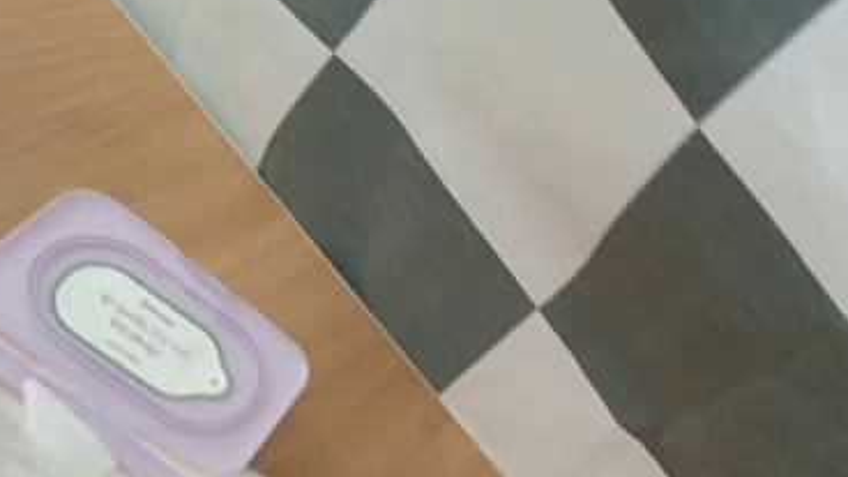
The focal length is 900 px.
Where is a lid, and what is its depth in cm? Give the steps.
Location: (88, 291)
Endpoints: (13, 233), (268, 435)
Size in the image = √((268 - 13)² + (435 - 233)²) = 325 px
True size ≈ 11.1 cm
Depth = focal length · true size / size in the image = 900 · 11.1 / 325 = 30.7 cm
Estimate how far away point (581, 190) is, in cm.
35.6
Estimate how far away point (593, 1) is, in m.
0.308
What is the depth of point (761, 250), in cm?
29.8
